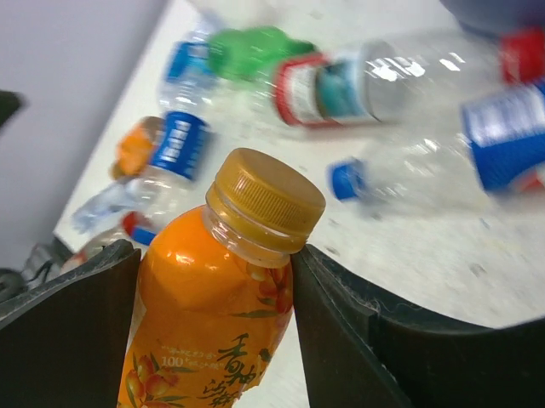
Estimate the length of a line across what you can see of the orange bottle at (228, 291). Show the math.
Physical size ≈ 5.7 cm
Edges: (140, 264), (291, 310)
Size in the image = √((291 - 140)² + (310 - 264)²) = 158 px
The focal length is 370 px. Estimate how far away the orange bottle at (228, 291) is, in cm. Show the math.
Depth = focal length · physical size / size in the image = 370 · 5.7 / 158 = 13.3 cm
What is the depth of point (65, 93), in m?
0.741
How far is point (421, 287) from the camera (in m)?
0.249
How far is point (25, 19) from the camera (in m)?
0.671
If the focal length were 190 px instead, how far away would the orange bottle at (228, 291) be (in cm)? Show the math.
Depth = focal length · physical size / size in the image = 190 · 5.7 / 158 = 6.9 cm
